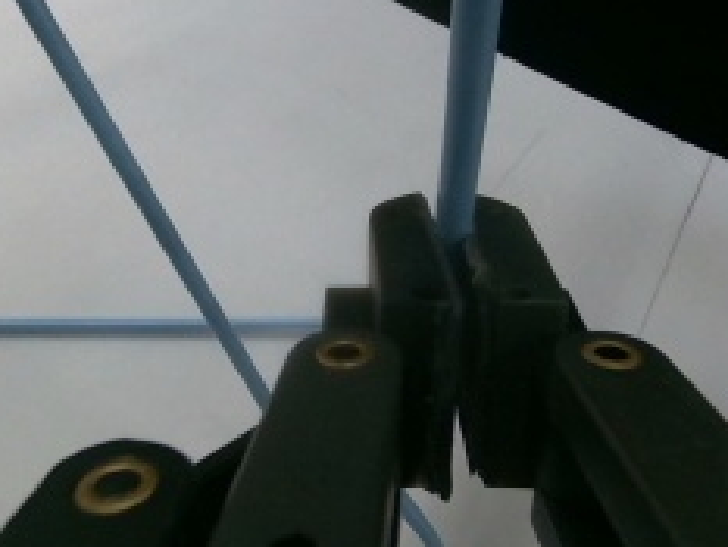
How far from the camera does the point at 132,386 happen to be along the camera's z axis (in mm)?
231

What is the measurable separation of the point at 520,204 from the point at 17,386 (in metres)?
0.236

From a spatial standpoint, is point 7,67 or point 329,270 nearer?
point 329,270

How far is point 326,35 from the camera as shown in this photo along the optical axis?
414 mm

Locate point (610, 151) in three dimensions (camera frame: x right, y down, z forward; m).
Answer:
(0.144, -0.071, 0.392)

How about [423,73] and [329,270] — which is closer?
[329,270]

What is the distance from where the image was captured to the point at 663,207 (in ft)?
1.195

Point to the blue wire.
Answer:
[467, 92]

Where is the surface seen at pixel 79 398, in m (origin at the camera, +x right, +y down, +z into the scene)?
(-0.093, 0.041, 0.224)

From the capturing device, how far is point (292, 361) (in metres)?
0.080

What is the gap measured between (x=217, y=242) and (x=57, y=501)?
0.228 meters

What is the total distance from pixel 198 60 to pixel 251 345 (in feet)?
0.623

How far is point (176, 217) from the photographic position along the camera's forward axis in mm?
289

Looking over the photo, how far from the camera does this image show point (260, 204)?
0.998 feet

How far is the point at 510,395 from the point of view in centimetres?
8.9

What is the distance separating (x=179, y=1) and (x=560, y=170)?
0.241 metres

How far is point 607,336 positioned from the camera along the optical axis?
0.272 ft

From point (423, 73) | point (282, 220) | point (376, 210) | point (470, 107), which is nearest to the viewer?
point (470, 107)
